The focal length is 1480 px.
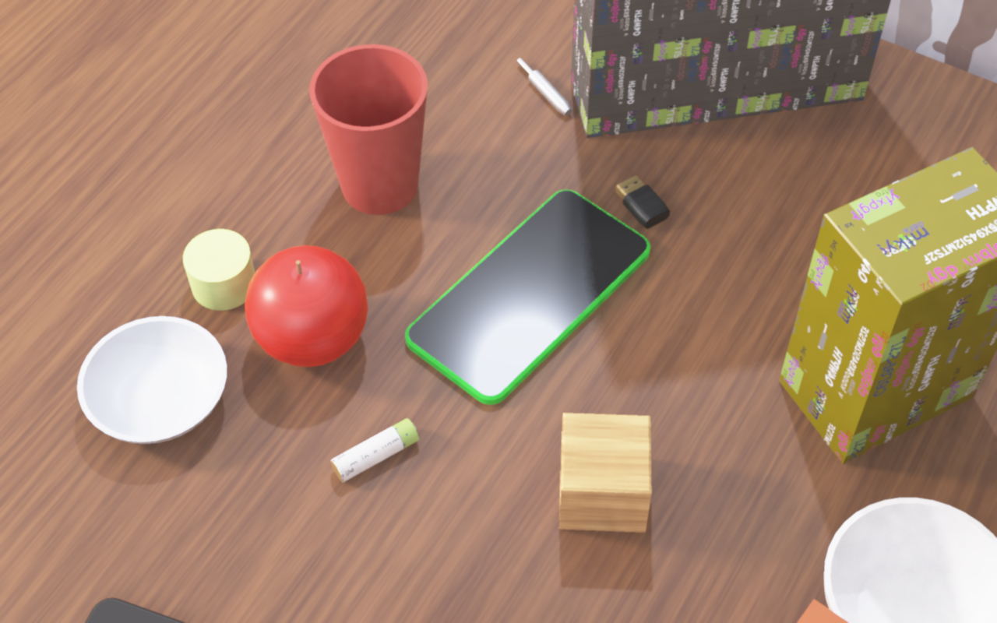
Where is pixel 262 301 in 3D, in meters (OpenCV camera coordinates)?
(-0.134, -0.006, 0.840)

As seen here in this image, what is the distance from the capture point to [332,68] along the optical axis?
2.964ft

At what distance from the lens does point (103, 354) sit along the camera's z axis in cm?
86.7

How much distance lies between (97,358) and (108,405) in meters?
0.028

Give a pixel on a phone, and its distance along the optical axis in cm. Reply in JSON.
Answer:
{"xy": [526, 296], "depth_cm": 89.9}

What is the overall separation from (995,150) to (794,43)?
0.156 m

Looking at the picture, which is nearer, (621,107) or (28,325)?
(28,325)

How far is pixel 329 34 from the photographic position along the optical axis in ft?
3.415

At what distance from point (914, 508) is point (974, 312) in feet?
0.358

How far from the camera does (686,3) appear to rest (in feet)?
2.942

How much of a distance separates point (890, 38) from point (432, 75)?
1.343ft

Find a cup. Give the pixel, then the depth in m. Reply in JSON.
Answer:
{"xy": [370, 100], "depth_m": 0.936}

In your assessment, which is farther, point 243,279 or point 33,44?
point 33,44

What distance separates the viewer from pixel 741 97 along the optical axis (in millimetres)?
975

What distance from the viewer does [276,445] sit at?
85.1cm

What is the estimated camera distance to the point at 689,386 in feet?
2.857

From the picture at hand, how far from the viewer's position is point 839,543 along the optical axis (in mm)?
773

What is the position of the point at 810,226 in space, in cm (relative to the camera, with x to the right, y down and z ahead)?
(19.7, -5.4, 93.9)

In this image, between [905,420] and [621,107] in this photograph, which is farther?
[621,107]
